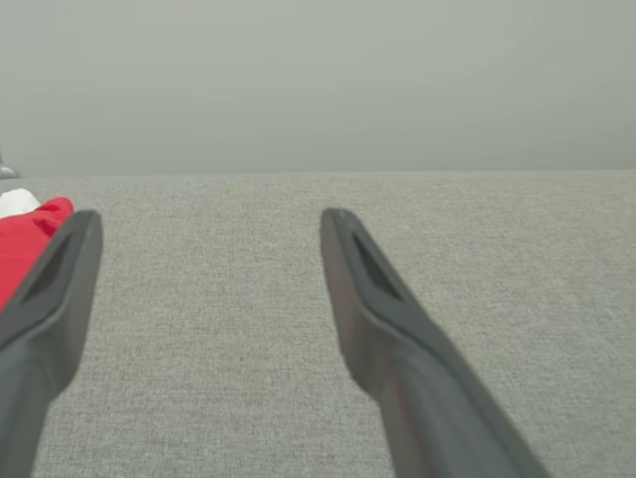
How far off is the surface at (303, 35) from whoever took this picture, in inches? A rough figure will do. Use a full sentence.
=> Relative to the camera, the surface at (303, 35) sits at a depth of 25 in.
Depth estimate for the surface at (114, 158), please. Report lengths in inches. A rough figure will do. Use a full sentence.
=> The surface at (114, 158) lies at roughly 27 in from the camera.
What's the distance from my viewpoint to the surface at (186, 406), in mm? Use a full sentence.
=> The distance between the lens and the surface at (186, 406) is 257 mm.
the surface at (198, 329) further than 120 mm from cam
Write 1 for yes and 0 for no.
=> 1
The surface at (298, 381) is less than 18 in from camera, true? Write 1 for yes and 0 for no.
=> 1
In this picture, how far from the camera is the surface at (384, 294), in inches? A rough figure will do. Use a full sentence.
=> The camera is separated from the surface at (384, 294) by 3 in.
